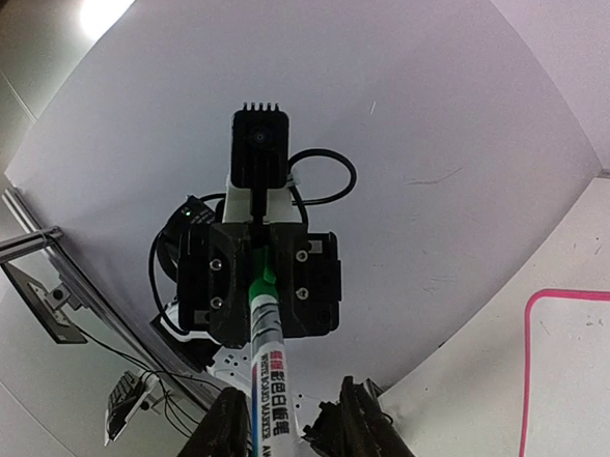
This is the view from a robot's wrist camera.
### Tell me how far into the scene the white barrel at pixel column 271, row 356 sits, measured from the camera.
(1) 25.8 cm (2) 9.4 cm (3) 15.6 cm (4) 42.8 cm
(2) 9.4 cm

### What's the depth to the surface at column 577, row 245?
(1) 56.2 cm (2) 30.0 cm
(1) 56.2 cm

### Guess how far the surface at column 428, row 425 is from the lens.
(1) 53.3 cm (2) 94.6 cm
(1) 53.3 cm

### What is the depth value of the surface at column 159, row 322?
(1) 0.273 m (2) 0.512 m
(2) 0.512 m

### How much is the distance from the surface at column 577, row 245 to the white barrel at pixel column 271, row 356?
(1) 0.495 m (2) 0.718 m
(2) 0.718 m

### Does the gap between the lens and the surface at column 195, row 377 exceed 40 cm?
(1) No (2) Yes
(2) Yes

